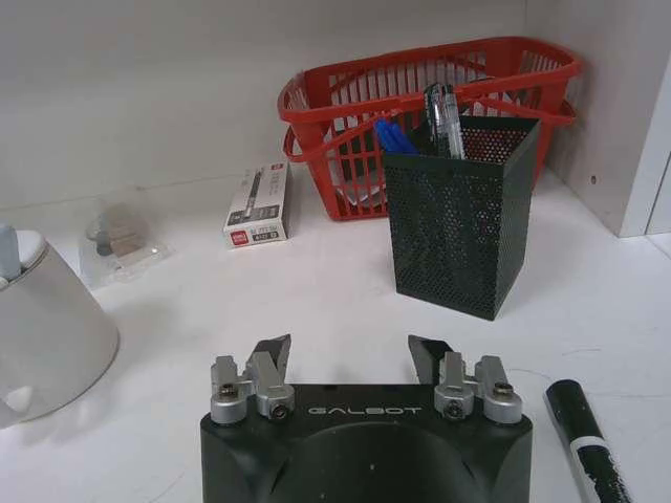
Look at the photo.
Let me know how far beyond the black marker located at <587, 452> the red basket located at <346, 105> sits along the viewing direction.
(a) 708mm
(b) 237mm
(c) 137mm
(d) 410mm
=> c
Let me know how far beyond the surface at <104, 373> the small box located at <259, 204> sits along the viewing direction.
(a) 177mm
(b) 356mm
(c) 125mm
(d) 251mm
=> c
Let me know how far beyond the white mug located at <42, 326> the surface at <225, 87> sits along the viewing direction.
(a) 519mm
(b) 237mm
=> b
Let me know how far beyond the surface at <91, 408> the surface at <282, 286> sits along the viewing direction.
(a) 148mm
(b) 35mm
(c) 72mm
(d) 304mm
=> c
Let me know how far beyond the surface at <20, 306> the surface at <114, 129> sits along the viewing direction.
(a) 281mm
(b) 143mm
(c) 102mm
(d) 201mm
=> a
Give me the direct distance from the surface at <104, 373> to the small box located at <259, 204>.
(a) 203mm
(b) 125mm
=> a
